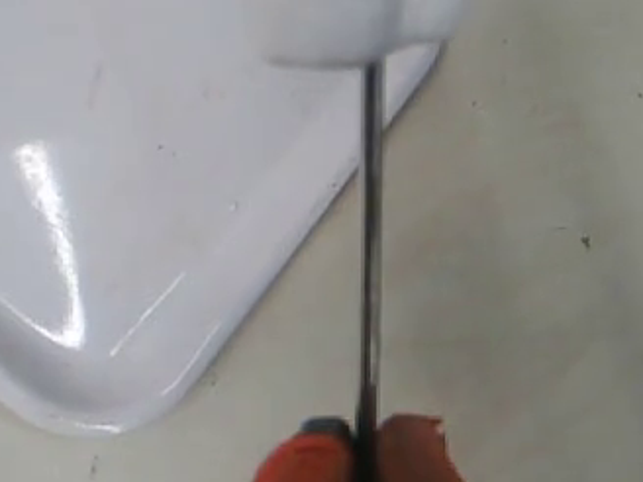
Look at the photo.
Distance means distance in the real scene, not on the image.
Between point [57, 343] and point [571, 312], the distance is 19.7 centimeters.
Point [571, 312] sits deeper in the scene than point [157, 12], by 8.5 centimeters.
Seen from the camera, of point [177, 48] and point [493, 347] the further one is point [493, 347].
The camera sees point [71, 326] at a depth of 25.3 centimeters.
